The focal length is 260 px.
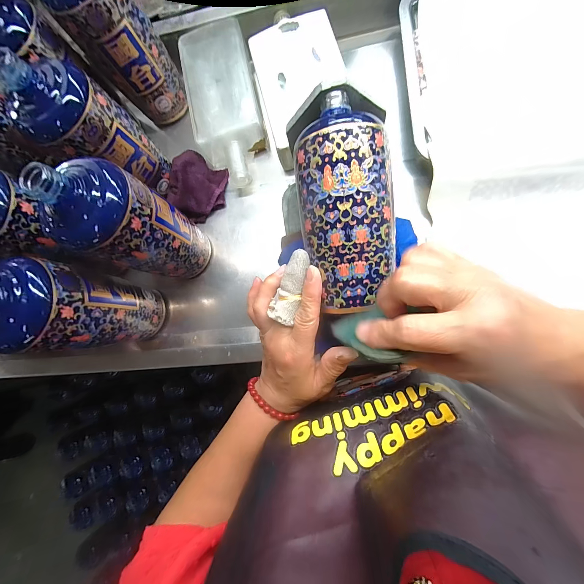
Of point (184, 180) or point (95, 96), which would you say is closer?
point (95, 96)

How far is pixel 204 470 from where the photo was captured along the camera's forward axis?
0.931 feet

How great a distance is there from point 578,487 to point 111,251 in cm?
35.8

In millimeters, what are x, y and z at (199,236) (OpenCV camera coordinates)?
(-115, -69, 327)

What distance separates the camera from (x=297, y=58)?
0.330 metres

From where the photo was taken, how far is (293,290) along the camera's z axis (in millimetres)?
234

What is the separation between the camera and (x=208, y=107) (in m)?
0.342

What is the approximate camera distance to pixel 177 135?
16.20 inches

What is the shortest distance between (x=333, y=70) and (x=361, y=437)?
15.71 inches

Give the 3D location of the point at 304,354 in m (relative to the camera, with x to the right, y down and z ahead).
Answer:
(0.011, 0.055, 0.232)

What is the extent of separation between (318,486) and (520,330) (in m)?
0.159

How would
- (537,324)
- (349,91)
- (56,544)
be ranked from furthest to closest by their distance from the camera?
(56,544), (349,91), (537,324)

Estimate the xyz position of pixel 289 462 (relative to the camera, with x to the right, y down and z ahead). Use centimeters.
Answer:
(-0.2, 13.0, 20.1)

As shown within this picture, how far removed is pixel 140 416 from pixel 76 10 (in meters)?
0.904

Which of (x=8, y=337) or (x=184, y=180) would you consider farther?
(x=184, y=180)

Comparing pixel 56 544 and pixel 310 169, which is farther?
pixel 56 544

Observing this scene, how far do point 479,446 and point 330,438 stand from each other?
10.0 cm

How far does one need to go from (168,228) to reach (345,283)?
183 millimetres

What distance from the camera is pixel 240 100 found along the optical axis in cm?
33.7

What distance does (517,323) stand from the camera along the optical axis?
0.465 feet

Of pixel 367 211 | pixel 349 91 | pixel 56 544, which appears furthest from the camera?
pixel 56 544

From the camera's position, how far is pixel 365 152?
201mm

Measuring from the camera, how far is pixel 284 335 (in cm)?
24.3
